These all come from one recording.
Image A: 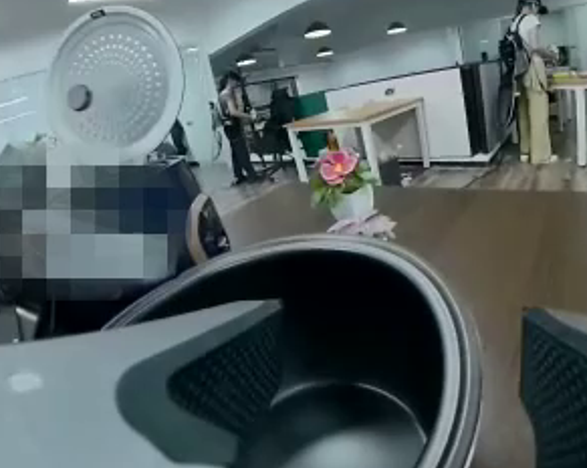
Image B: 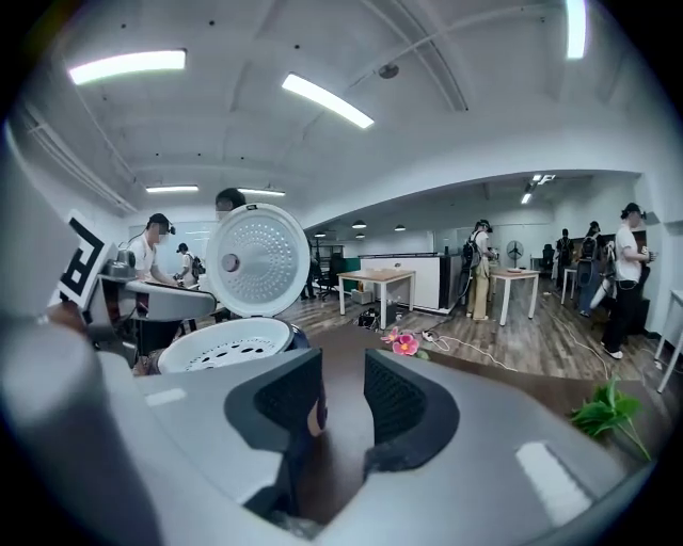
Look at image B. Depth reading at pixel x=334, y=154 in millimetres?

I'd estimate 3399 mm.

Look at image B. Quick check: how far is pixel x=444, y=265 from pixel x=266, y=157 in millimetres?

~4595 mm

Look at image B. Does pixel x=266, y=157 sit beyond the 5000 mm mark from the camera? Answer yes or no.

No

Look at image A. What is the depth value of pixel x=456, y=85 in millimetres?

2188 mm, roughly.

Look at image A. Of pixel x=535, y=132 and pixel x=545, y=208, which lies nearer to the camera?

pixel x=545, y=208

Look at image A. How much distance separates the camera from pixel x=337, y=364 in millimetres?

Depth: 279 mm.

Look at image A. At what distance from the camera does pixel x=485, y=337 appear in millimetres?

Estimated at 255 mm.

